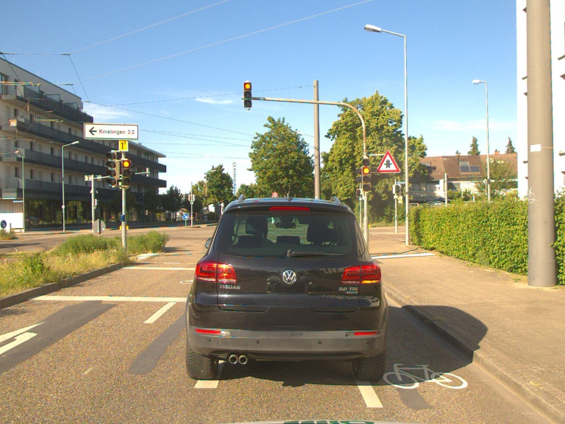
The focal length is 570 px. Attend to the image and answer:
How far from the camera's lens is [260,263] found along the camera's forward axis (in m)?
4.76

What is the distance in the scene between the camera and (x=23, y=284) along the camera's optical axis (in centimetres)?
1096

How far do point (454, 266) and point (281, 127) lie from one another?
54201 millimetres

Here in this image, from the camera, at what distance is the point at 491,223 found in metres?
14.1

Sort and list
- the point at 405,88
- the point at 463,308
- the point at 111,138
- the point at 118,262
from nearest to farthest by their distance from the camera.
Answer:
1. the point at 463,308
2. the point at 118,262
3. the point at 111,138
4. the point at 405,88

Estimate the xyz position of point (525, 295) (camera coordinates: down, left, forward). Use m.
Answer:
(1.35, -4.13, 9.58)

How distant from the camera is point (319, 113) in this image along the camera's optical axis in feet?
170

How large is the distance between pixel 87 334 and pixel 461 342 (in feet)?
14.9

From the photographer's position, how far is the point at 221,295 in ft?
15.2

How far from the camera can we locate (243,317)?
4635 mm

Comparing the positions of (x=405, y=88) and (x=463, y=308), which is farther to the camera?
(x=405, y=88)

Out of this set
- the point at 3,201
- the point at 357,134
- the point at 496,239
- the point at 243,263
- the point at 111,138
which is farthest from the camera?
the point at 3,201

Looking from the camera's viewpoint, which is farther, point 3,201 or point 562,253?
point 3,201

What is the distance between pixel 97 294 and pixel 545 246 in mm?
8426

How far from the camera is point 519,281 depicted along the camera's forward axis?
37.5 feet

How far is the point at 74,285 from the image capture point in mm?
11907

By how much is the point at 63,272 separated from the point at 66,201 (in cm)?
5929

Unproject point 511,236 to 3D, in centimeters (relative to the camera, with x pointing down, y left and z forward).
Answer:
(53, -519, 1275)

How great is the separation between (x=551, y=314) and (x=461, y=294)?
2.24m

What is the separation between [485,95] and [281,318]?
1169 inches

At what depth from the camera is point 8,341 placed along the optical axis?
6.91 m

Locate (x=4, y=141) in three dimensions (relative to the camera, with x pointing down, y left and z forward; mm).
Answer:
(-6666, 27516, 57207)

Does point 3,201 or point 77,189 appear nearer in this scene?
point 3,201
